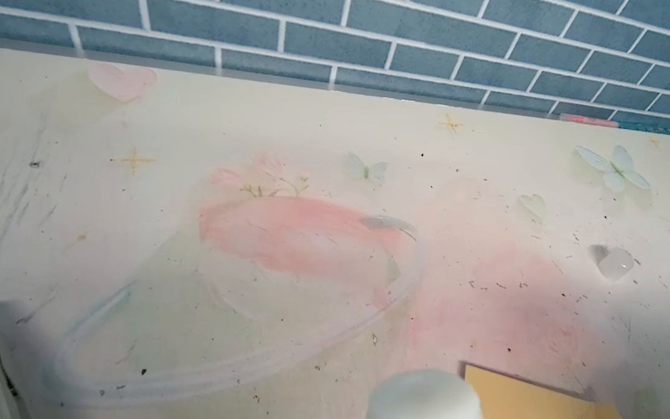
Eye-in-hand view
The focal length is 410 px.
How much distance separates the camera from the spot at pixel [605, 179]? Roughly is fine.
49 cm
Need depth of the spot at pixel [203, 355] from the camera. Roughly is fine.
29 cm
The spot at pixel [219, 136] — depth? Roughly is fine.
42 cm
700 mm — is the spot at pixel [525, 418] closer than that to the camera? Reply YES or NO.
YES
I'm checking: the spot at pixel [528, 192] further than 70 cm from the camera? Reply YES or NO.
NO
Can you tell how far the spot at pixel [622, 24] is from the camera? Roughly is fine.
49 cm
